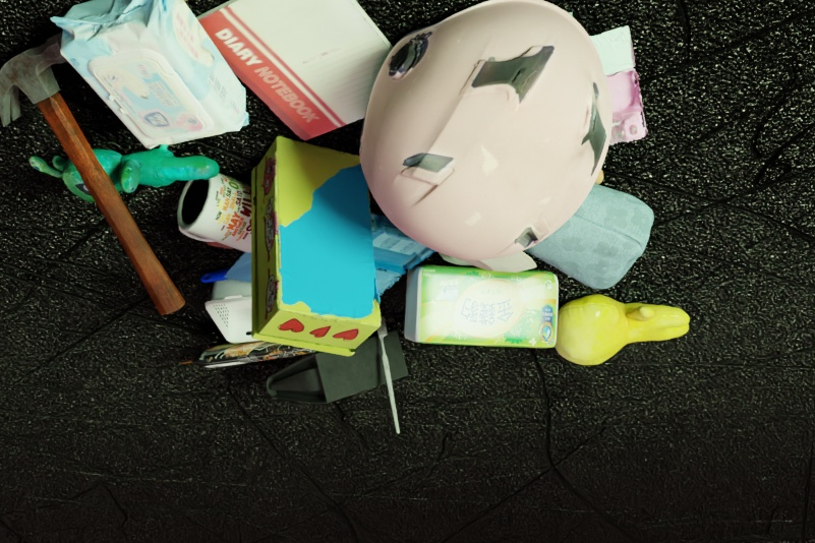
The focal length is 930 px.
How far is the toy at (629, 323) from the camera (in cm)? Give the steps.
Opposite edges: (557, 319), (689, 330)
Physical size ≈ 19.2 cm
Size in the image = √((689 - 557)² + (330 - 319)²) = 132 px
Depth = focal length × physical size / size in the image = 930 × 19.2 / 132 = 135.3 cm
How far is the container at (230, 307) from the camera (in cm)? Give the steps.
Opposite edges: (231, 279), (231, 343)
Physical size ≈ 9.0 cm
Size in the image = 343 - 279 = 64 px
Depth = focal length × physical size / size in the image = 930 × 9.0 / 64 = 130.8 cm
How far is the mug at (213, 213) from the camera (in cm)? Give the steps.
Opposite edges: (217, 174), (218, 247)
Physical size ≈ 8.5 cm
Size in the image = √((218 - 217)² + (247 - 174)²) = 73 px
Depth = focal length × physical size / size in the image = 930 × 8.5 / 73 = 108.3 cm
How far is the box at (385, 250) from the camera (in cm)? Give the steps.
Opposite edges: (202, 282), (390, 224)
Physical size ≈ 25.0 cm
Size in the image = √((390 - 202)² + (282 - 224)²) = 197 px
Depth = focal length × physical size / size in the image = 930 × 25.0 / 197 = 118.0 cm
